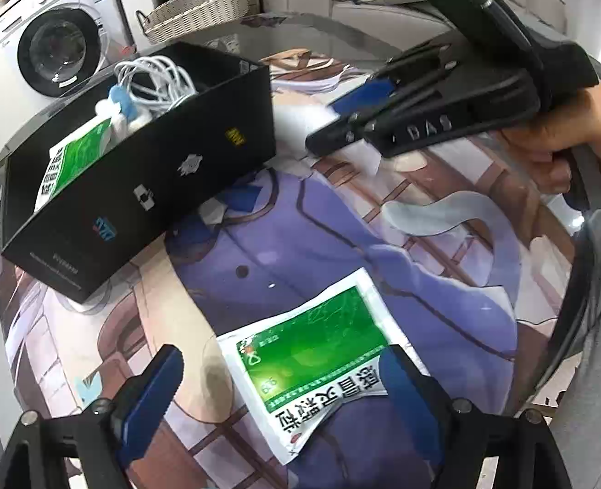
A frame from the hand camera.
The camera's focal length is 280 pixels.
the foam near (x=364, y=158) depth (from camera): 187 millimetres
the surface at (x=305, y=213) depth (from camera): 166 millimetres
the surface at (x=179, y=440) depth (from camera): 101 millimetres
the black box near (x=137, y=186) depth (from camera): 125 millimetres
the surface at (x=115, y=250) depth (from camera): 136 millimetres
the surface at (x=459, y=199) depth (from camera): 177 millimetres
